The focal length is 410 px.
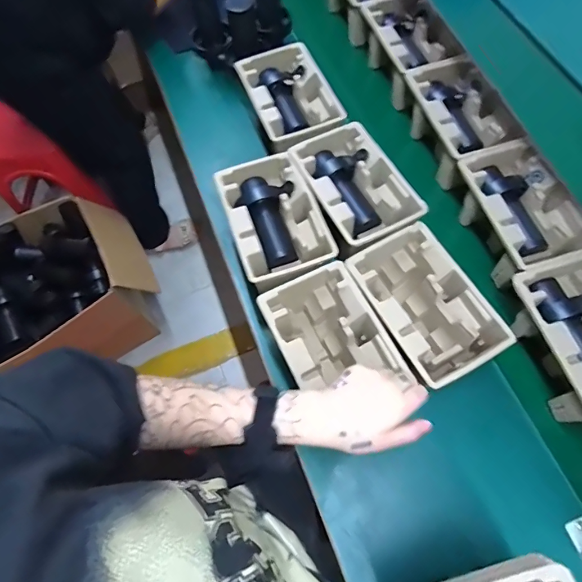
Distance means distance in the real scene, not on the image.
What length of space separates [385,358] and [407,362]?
0.097ft

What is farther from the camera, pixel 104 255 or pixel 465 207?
pixel 104 255

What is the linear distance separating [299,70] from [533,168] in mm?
469

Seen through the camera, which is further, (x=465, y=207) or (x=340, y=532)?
(x=465, y=207)

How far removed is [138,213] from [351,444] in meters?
1.488

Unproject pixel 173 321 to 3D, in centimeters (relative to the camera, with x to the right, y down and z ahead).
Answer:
(-43.5, 11.3, 151.8)

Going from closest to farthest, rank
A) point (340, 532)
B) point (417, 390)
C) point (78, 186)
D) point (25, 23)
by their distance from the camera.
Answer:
point (417, 390) < point (340, 532) < point (25, 23) < point (78, 186)

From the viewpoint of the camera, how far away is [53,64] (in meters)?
1.093

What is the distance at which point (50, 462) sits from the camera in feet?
0.752

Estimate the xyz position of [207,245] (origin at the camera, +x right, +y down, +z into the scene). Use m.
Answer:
(-0.336, -0.186, 1.668)

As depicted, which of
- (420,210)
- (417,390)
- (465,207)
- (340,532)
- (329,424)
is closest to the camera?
(329,424)

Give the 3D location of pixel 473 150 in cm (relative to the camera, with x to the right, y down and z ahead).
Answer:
(32.1, -24.7, 72.4)

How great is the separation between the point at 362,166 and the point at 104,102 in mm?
979

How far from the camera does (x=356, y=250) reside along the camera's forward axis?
64.9 cm

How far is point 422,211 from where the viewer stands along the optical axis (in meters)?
0.664

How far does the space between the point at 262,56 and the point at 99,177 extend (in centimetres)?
92.1

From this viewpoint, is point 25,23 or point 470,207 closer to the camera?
point 470,207

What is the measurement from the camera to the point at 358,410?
0.416m

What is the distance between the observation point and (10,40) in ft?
3.211

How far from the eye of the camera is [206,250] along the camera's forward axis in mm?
1666

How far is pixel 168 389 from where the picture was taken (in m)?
0.395

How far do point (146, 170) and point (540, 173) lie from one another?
1322 mm

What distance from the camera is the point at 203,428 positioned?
39.0 cm
